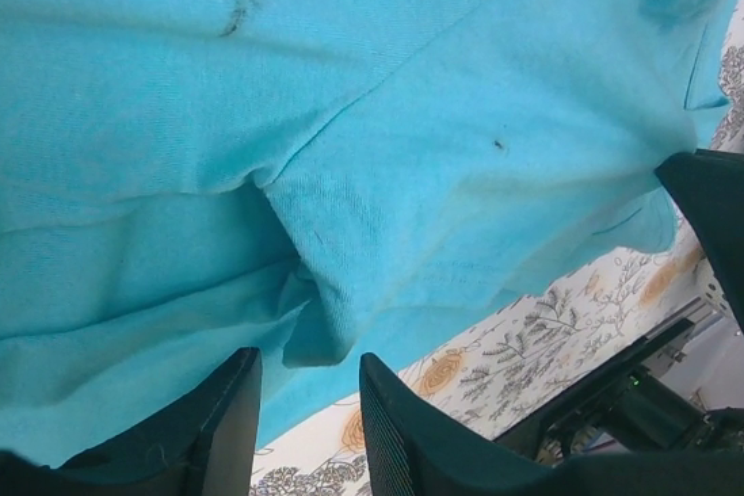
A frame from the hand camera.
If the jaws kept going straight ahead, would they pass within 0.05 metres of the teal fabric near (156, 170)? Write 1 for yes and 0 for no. 0
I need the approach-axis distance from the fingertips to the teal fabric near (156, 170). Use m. That'd be 0.017 metres.
